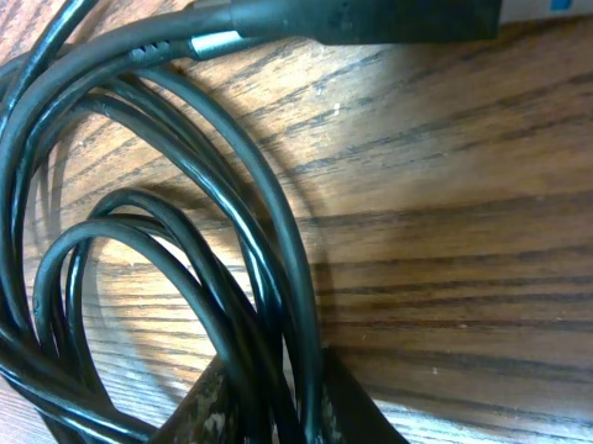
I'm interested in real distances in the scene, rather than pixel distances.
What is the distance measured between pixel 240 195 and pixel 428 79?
0.04 m

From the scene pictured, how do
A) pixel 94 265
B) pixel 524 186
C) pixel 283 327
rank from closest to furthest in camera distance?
pixel 524 186 < pixel 283 327 < pixel 94 265

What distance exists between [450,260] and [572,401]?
32 mm

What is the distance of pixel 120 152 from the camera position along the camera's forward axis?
0.355ft

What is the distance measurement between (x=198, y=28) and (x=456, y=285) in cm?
6.8

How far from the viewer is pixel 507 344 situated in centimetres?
7.3

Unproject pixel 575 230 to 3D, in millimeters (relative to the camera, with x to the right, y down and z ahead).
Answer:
(43, 1, 62)

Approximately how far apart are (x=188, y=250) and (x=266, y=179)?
0.080ft

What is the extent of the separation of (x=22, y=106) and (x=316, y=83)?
0.250ft

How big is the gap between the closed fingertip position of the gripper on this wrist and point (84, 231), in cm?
6.4

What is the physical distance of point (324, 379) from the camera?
3.18 inches

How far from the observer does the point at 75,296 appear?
0.13 metres

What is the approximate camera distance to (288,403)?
0.09 metres

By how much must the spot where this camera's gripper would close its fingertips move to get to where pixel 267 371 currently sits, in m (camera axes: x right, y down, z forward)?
(-0.004, -0.003, -0.011)

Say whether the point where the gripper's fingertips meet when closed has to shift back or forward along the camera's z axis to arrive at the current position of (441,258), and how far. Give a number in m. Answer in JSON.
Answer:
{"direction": "back", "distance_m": 0.021}

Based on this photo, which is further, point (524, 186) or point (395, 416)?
point (395, 416)

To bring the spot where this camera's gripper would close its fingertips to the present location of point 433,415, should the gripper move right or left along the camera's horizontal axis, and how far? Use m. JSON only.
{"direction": "right", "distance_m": 0.032}

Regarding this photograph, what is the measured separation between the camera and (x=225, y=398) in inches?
2.68

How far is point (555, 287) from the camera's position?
66 millimetres

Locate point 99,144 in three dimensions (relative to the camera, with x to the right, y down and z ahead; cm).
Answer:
(-5.6, -2.2, 11.2)

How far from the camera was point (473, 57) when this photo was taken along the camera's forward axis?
61 millimetres

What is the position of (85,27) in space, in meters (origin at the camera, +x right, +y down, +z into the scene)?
(-0.053, -0.049, 0.099)

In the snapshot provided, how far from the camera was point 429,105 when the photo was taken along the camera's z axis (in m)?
0.07

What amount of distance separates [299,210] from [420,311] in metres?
0.03

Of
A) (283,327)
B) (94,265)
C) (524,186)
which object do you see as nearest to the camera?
(524,186)

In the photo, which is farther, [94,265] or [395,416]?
[94,265]

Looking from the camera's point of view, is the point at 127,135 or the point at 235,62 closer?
the point at 235,62
